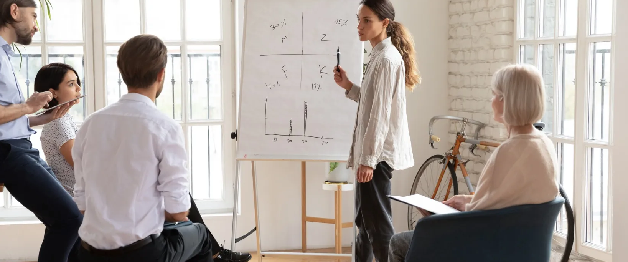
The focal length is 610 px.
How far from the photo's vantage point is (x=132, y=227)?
1764mm

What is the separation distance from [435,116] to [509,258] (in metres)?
2.16

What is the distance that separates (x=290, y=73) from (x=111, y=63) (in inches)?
57.2

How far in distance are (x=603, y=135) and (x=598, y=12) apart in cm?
60

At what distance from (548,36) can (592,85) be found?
0.46 m

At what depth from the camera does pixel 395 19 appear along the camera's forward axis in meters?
4.16

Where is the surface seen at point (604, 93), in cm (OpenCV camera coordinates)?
(142, -18, 301)

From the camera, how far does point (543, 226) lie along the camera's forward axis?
1.98 meters

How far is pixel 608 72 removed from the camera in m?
2.98

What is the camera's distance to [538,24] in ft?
11.5

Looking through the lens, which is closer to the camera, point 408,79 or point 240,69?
point 408,79

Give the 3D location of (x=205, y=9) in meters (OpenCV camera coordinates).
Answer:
(-0.73, -0.82, 4.08)

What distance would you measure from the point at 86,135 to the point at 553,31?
260cm

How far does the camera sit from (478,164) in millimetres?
3948

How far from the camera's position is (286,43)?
10.6 ft

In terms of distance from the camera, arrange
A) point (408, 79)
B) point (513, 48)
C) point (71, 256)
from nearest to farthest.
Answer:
point (71, 256), point (408, 79), point (513, 48)

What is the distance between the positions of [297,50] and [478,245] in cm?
160

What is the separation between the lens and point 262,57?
128 inches

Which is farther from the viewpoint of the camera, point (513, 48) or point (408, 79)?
point (513, 48)

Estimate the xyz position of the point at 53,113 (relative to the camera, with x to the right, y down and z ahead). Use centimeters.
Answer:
(-111, -7, 256)

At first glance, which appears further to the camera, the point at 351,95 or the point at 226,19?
the point at 226,19

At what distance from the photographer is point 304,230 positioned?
4.04m

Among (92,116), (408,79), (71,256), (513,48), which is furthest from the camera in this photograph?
(513,48)
